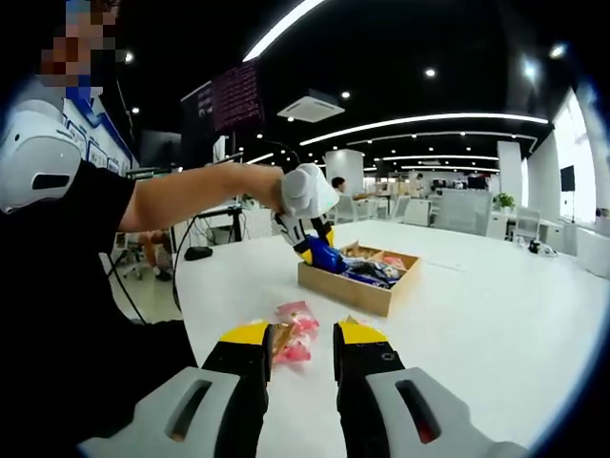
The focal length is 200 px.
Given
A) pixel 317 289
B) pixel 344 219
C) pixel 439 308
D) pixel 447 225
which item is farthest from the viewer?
pixel 344 219

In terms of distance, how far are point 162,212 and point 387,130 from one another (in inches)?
214.72

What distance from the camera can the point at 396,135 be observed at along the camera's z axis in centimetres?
439.5

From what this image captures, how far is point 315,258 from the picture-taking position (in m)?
0.383

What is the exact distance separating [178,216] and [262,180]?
0.152 metres

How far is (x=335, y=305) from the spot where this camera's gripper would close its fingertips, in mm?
212

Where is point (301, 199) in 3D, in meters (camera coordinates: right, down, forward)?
(-0.002, -0.041, 0.254)

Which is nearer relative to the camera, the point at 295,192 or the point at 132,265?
the point at 295,192

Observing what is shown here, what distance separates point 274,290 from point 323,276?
10.3 centimetres

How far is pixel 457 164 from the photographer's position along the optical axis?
4425mm

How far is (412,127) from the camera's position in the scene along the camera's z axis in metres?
3.972

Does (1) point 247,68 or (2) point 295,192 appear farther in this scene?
(1) point 247,68

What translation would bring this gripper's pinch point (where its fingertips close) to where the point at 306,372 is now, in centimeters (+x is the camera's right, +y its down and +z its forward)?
(-0.8, 10.0, 5.5)

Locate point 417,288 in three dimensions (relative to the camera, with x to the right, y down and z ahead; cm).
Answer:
(23.4, 11.5, 35.1)

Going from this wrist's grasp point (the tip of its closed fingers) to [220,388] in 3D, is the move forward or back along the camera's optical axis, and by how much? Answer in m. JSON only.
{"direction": "back", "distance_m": 0.081}

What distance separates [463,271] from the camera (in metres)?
0.392

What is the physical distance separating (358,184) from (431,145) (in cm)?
258.4

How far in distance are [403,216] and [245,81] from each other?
251.3 centimetres

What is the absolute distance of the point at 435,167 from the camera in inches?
186.14

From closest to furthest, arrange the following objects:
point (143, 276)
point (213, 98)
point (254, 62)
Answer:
point (254, 62)
point (213, 98)
point (143, 276)

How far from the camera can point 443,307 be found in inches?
10.63

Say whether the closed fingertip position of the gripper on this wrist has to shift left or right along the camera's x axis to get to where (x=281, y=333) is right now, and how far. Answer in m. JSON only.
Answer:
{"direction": "left", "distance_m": 0.039}

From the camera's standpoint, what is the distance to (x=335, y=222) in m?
3.335

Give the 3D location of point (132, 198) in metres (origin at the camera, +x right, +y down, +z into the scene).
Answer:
(-0.286, -0.056, 0.244)

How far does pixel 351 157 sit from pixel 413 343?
18.222 feet

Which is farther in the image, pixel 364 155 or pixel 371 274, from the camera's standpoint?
pixel 364 155

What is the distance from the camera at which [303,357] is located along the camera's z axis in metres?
0.187
